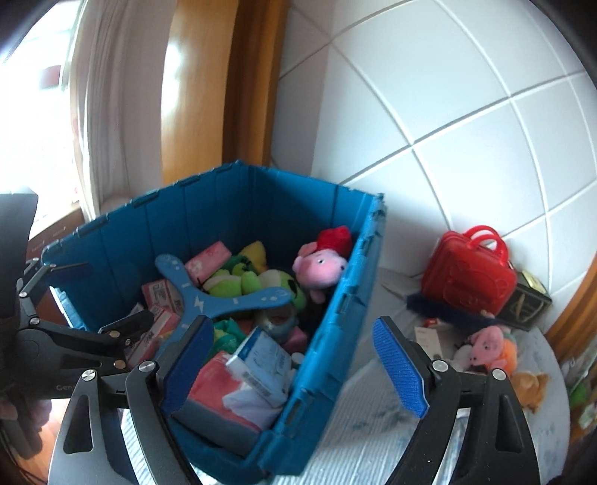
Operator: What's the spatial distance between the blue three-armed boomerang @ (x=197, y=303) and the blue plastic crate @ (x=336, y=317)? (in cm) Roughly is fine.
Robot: 23 cm
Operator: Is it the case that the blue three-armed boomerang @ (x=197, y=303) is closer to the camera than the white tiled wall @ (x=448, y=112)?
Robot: yes
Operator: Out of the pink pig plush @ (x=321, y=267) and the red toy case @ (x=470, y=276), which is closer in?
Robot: the pink pig plush
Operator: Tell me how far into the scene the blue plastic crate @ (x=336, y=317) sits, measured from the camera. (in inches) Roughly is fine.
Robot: 7 in
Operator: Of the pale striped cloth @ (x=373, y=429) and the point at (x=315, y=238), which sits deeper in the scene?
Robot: the point at (x=315, y=238)
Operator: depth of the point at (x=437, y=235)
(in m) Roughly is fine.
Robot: 0.65 m
